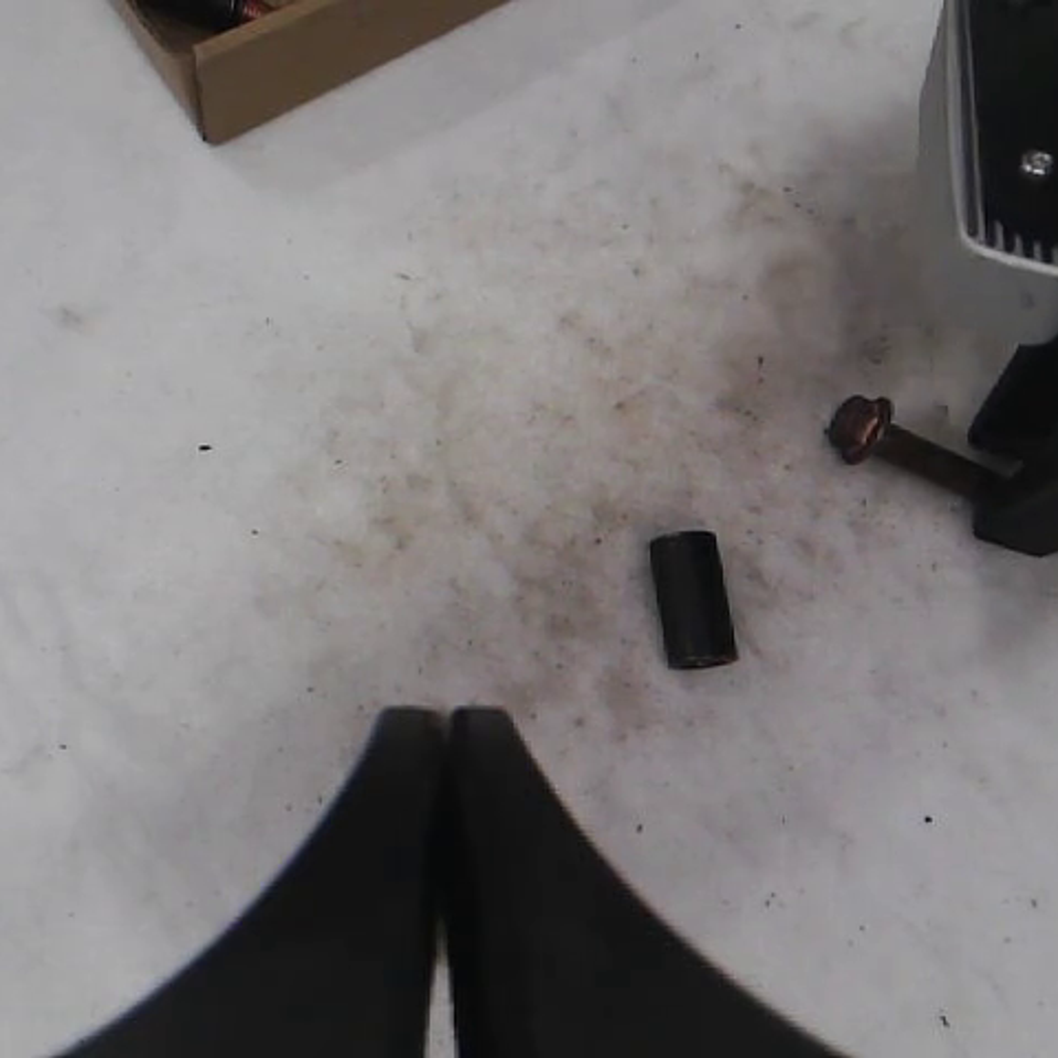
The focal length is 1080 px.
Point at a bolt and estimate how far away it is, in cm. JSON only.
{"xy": [862, 430], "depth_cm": 29.9}
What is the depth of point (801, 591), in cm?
29.6
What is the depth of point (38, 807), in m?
0.265
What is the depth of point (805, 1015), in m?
0.264
